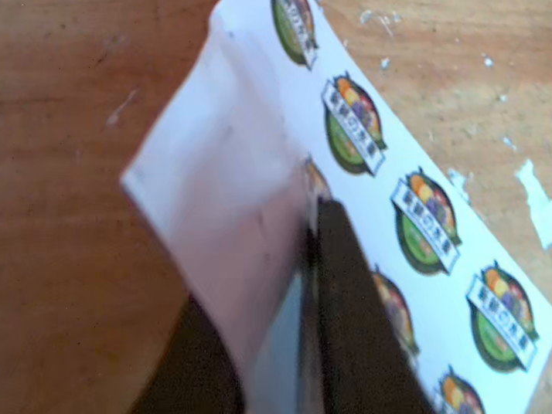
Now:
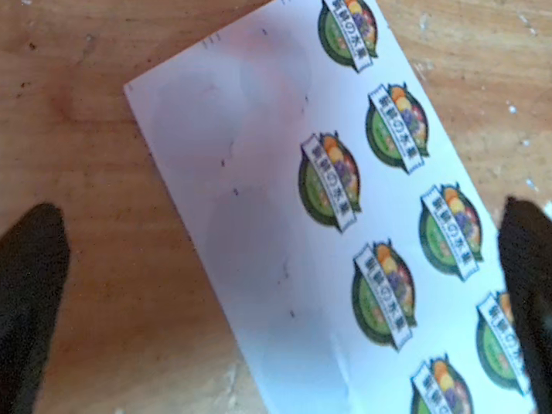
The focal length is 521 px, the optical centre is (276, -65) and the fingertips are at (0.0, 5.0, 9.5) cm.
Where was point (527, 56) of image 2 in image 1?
[504, 3]
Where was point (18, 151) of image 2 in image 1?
out of view
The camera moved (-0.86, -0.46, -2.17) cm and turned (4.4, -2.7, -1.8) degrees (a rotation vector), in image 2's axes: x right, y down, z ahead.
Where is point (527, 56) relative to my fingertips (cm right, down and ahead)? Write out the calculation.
In image 1: (504, 3)
Lens distortion: small
Corrected for the turn = (504, 3) rotated by (-4.4, 2.7, 1.8) degrees = (534, 54)
Parallax in x = 534 - 527 = 7 px, too small to triangulate
Depth: about 16.4 cm
Right of the camera: about 7.9 cm
Down from the camera: about 3.6 cm
Offset = (right, down, depth) - fingertips = (7.9, 3.6, 16.4) - (0.0, 5.0, 9.5) = (7.9, -1.4, 6.9) cm
Would closing now pinch that exact spot? no
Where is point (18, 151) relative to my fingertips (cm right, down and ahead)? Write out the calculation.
In image 1: out of view, so can't triangulate
Depth: about 12.4 cm
Right of the camera: about -6.2 cm
Down from the camera: about 4.8 cm
Offset = (right, down, depth) - fingertips = (-6.2, 4.8, 12.4) - (0.0, 5.0, 9.5) = (-6.2, -0.2, 2.9) cm
Would closing now pinch that exact spot? no
